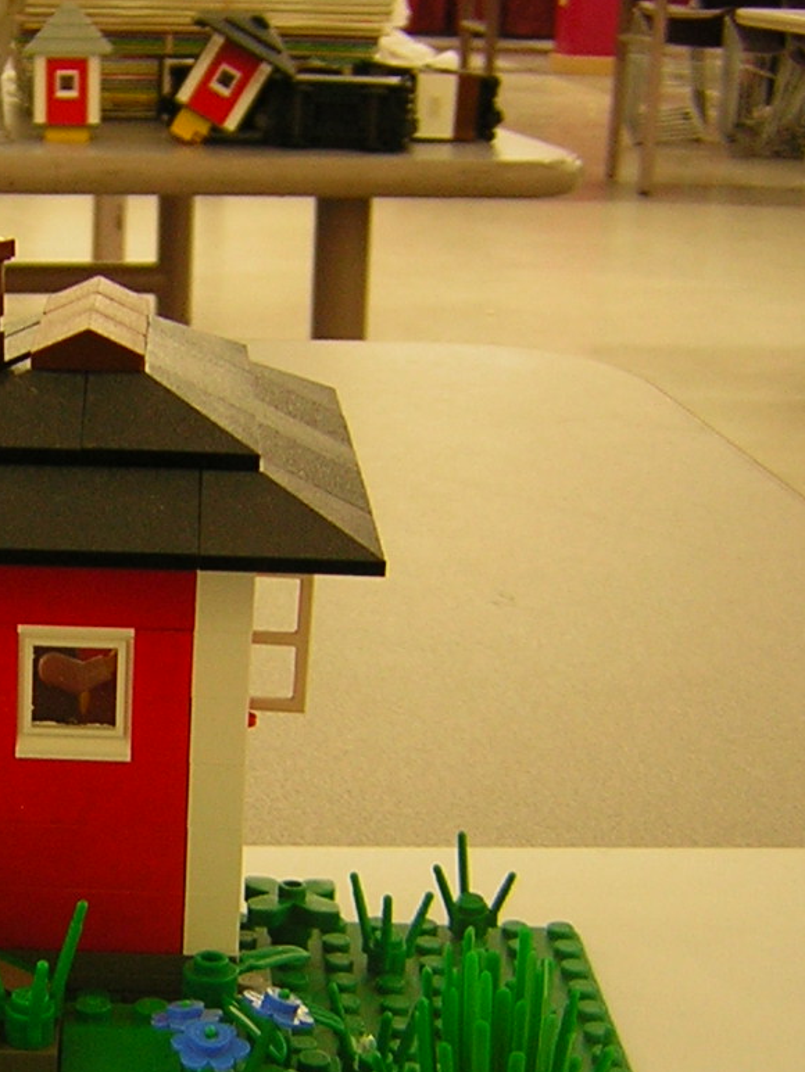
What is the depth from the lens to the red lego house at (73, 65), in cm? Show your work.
Edge pixels: (73, 3), (55, 141)
Physical span parallel to the image plane ~ 10.1 cm
Span in pixels = sqrt((73 - 55)**2 + (141 - 3)**2) = 139 px
Focal length ~ 2310 px
Depth = focal length * physical span / span in pixels = 2310 * 10.1 / 139 = 167.8 cm
